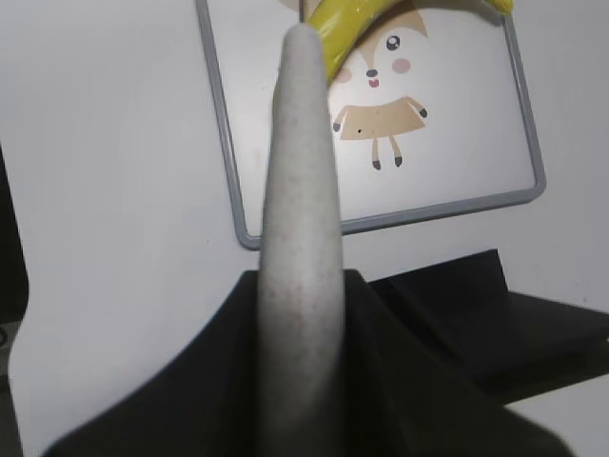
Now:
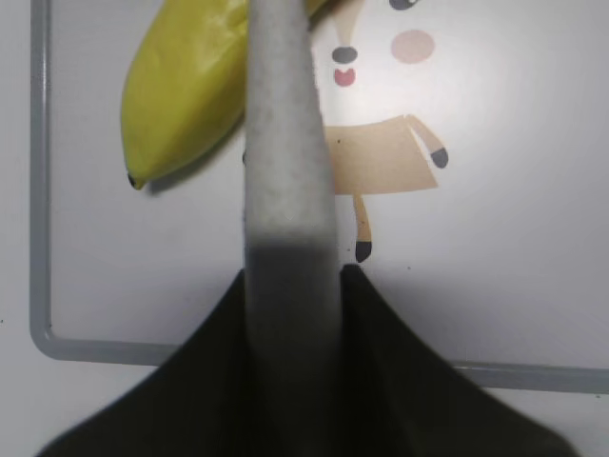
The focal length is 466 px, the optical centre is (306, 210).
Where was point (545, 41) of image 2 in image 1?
[455, 57]
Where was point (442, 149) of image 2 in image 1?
[423, 109]
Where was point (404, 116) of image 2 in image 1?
[404, 97]
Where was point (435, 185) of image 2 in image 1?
[423, 125]
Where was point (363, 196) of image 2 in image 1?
[393, 136]
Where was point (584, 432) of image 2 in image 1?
[509, 225]
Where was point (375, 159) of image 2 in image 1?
[395, 118]
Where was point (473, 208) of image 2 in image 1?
[441, 132]
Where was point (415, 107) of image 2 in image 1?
[408, 92]
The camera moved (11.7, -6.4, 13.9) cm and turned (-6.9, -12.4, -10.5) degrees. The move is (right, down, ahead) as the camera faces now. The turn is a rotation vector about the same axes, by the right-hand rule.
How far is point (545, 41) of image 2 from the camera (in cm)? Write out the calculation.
Same point in image 1: (455, 57)
Lens distortion: small
Corrected for the turn = (455, 57) rotated by (6.9, 12.4, 10.5) degrees = (624, 16)
Shift in x = 624 - 545 = 79 px
Pixels from centre = 624 - 306 = 318 px
Depth = (focal length * move right - pixels from centre * move ahead) / shift = (466 * 11.7 - 318 * 13.9) / 79 = (5452.2 - 4420.2) / 79 = 1032 / 79 = 13.1 cm
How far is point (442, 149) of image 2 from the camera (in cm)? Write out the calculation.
Same point in image 1: (423, 109)
Lens distortion: small
Corrected for the turn = (423, 109) rotated by (6.9, 12.4, 10.5) degrees = (569, 73)
Shift in x = 569 - 442 = 127 px
Pixels from centre = 569 - 306 = 263 px
Depth = (focal length * move right - pixels from centre * move ahead) / shift = (466 * 11.7 - 263 * 13.9) / 127 = (5452.2 - 3655.7) / 127 = 1796.5 / 127 = 14.1 cm
